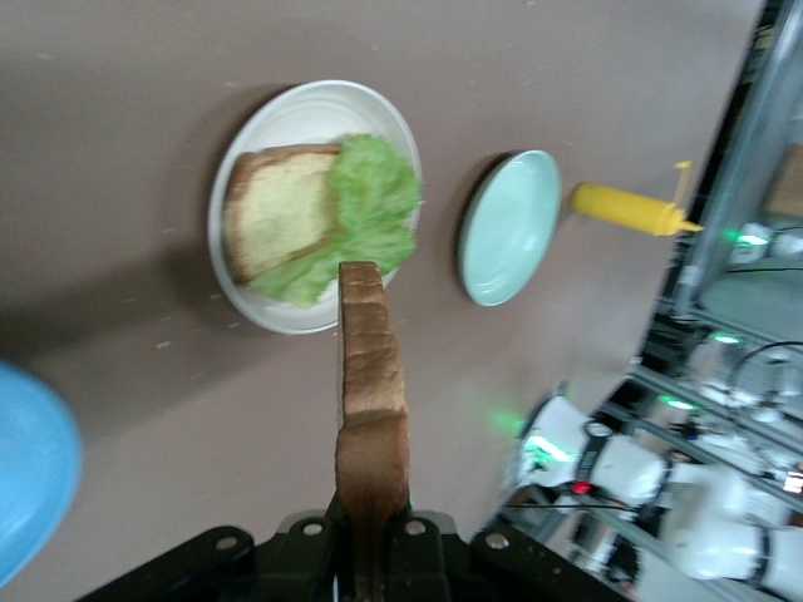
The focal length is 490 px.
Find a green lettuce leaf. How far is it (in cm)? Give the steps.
Position in the image: (370, 202)
Endpoints: (305, 305), (403, 156)
Apparent size = sqrt((403 - 305)^2 + (305 - 156)^2) = 178 px
True size ≈ 15.4 cm
Distance = focal length * true size / apparent size = 490 * 15.4 / 178 = 42.4 cm
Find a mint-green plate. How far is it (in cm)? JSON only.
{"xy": [508, 226], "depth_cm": 64.2}
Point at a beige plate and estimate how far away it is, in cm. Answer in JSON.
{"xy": [290, 105], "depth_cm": 33.4}
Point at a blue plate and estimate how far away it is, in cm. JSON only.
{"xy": [31, 477], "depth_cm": 30.5}
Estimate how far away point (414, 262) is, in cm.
53.5
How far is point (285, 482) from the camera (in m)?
0.51
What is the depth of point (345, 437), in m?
0.13
